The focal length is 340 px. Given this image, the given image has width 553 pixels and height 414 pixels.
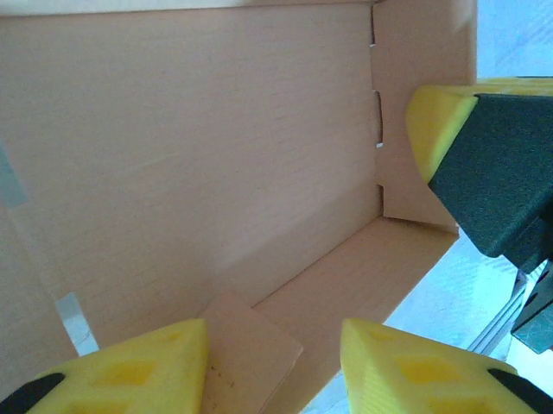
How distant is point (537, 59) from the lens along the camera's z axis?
0.30 m

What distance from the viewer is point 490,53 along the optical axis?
0.24 metres

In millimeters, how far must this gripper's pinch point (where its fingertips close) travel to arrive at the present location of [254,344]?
8

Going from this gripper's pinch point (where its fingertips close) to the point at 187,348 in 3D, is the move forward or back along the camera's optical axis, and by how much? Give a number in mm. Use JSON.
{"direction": "back", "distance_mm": 19}

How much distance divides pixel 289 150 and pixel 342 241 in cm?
5.4

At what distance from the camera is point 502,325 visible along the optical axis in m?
0.51

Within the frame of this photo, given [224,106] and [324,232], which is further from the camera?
[324,232]

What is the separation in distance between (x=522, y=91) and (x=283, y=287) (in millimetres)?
106

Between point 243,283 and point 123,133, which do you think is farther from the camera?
point 243,283

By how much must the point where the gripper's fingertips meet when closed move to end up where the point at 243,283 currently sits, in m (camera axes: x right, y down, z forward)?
(-0.011, -0.007, 0.033)

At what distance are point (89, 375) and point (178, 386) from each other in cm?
1.7

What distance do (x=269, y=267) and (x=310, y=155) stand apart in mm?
47

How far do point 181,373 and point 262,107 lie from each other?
8.4 cm

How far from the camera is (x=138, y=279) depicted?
0.10 m

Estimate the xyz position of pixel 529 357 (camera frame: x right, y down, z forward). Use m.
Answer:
(0.435, 0.253, 0.567)

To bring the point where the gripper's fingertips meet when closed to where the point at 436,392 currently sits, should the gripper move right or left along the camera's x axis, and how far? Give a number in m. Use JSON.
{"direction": "right", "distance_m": 0.027}

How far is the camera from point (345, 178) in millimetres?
151

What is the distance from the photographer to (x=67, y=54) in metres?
0.08

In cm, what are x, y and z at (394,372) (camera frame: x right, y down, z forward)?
(2.3, 3.1, 6.3)

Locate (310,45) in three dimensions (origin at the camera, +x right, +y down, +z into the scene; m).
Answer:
(0.014, -0.060, 0.124)

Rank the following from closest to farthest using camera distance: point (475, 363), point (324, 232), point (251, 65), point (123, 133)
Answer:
point (475, 363)
point (123, 133)
point (251, 65)
point (324, 232)

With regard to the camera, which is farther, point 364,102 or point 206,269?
point 364,102

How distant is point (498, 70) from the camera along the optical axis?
254 mm

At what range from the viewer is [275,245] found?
0.433ft

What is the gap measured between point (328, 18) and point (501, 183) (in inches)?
3.33

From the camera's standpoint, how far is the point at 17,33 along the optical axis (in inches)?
2.80

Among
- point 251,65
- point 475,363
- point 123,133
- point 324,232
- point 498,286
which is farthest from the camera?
point 498,286
